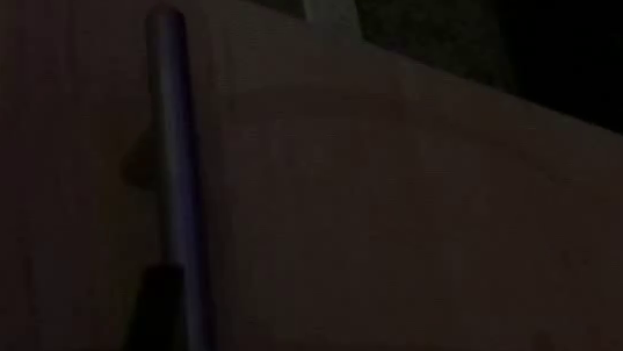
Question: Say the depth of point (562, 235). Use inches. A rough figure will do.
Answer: 14

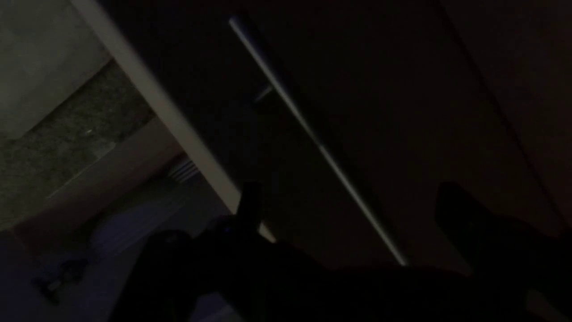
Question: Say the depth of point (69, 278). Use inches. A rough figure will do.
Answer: 25

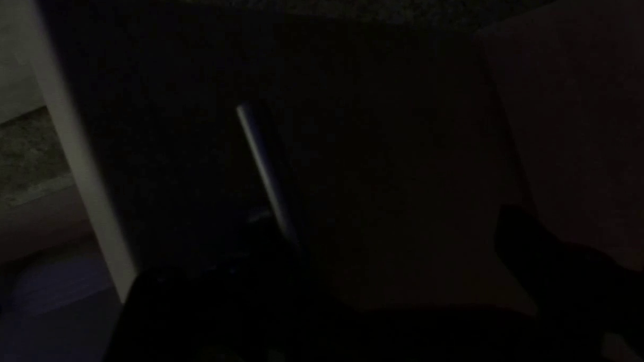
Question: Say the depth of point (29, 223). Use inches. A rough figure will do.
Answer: 20

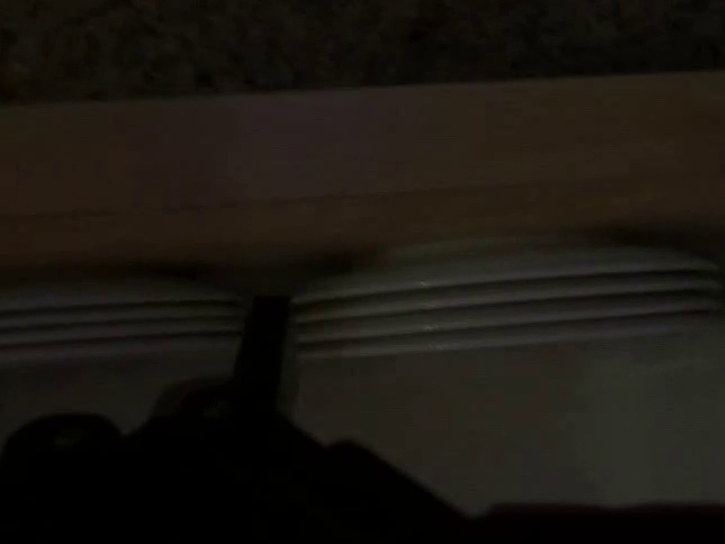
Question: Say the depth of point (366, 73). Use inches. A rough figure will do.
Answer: 26

